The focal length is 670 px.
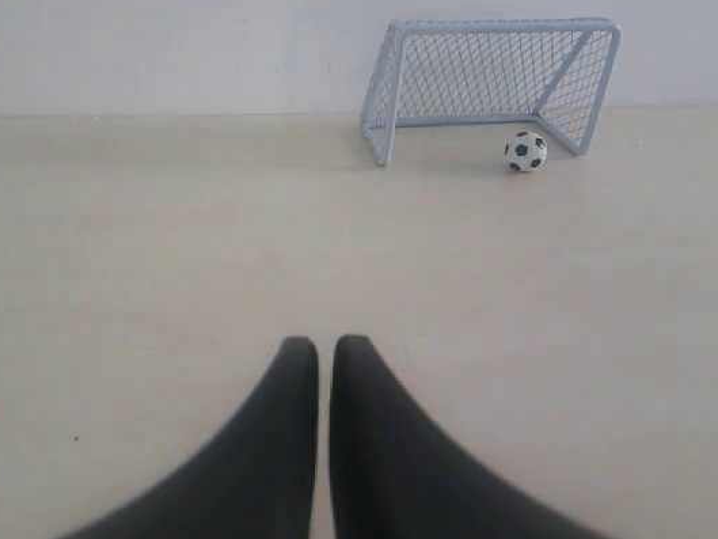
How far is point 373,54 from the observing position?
68.4cm

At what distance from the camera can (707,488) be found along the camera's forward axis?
0.34 meters

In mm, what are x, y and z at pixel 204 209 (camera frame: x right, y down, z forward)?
(-124, -48, 528)

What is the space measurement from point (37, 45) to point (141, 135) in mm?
125

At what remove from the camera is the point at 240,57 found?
2.161 feet

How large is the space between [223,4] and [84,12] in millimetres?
128

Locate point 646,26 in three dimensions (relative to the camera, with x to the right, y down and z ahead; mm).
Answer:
(305, -259, 721)

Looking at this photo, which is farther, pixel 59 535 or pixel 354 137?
pixel 354 137

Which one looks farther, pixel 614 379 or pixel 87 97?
pixel 87 97

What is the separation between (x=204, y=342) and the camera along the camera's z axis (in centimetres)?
40.2

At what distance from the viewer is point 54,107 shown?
0.66 meters

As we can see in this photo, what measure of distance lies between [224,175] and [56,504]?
12.95 inches

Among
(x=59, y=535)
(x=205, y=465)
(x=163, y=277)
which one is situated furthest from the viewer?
(x=163, y=277)

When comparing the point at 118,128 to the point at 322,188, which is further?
the point at 118,128

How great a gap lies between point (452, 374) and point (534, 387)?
0.04m

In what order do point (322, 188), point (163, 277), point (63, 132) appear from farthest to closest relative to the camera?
point (63, 132) → point (322, 188) → point (163, 277)

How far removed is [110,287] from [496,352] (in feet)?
0.83

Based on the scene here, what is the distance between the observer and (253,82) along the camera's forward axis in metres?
0.68

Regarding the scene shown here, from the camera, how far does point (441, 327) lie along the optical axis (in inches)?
16.73

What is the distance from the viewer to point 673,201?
1.906 feet

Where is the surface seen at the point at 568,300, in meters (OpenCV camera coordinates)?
(0.138, 0.020, 0.454)

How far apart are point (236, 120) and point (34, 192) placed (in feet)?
0.73

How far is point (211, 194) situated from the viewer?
0.55 m
